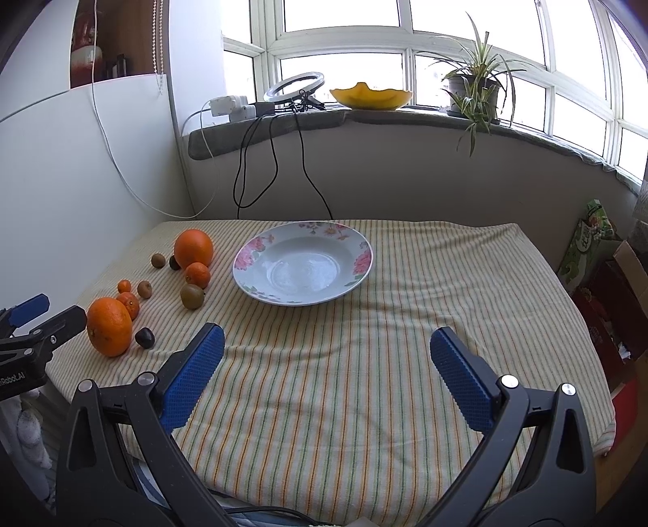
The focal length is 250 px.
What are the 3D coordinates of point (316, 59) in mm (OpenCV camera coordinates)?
(-46, -1000, 981)

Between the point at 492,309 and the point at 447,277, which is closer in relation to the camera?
the point at 492,309

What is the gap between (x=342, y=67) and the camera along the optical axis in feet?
3.26

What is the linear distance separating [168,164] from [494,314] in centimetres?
75.3

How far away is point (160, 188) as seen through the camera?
52.3cm

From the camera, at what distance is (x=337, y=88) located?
17.78 inches

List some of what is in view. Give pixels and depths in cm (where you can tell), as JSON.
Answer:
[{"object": "flowered plate", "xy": [304, 264], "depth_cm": 33.9}, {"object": "white power adapter", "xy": [227, 106], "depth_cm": 50.6}, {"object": "green packet", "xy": [587, 243]}, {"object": "potted plant", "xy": [474, 89], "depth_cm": 31.2}, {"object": "yellow bowl", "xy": [371, 97], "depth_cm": 43.5}, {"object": "ring light", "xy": [294, 85]}]

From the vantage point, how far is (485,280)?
289 millimetres

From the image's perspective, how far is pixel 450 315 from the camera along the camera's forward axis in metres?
0.24

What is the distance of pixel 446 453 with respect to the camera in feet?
0.42

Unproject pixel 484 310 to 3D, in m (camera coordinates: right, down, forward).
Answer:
(0.187, 0.064, 0.245)

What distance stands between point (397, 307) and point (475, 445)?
0.17m

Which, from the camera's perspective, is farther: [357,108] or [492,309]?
[357,108]

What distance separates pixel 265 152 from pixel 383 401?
53.5 cm

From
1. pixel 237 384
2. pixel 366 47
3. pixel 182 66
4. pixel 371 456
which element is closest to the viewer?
pixel 371 456

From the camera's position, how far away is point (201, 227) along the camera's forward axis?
0.47 meters

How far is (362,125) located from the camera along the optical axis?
46.9cm

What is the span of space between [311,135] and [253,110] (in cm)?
18.3
